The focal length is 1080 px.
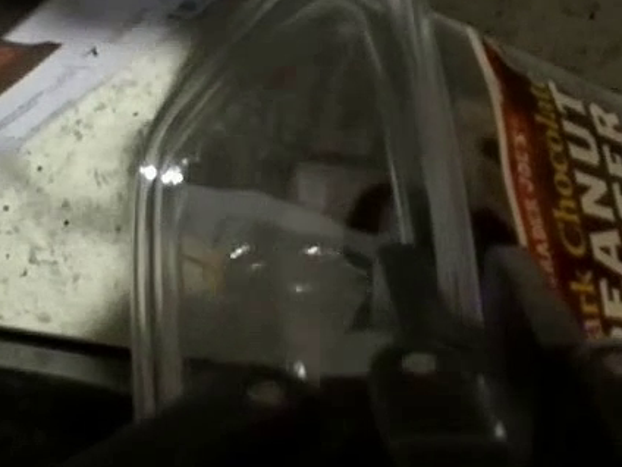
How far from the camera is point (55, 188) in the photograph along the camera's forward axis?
0.435 m

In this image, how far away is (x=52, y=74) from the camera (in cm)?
37.9

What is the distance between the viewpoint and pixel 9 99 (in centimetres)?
37.8

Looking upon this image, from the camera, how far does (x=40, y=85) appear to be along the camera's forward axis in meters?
0.382

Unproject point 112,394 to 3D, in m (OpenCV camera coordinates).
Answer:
(-0.071, 0.057, 0.383)

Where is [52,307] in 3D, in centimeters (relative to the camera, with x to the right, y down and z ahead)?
(-10.7, 3.0, 43.9)

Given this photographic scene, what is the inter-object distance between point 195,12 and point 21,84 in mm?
73

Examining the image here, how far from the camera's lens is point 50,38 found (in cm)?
35.0

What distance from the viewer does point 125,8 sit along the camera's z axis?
0.362 metres

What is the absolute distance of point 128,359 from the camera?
42.3 centimetres

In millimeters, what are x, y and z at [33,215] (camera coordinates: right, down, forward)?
(-115, -8, 439)

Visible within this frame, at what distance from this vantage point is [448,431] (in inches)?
4.46

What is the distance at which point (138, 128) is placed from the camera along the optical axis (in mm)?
421
